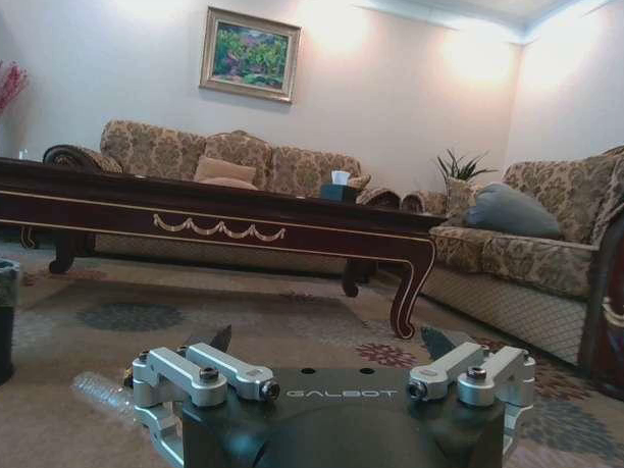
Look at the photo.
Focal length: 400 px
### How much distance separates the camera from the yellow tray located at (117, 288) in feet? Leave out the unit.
Yellow tray not found

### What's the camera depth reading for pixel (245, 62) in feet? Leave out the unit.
11.3

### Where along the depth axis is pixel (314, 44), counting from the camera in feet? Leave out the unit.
11.7

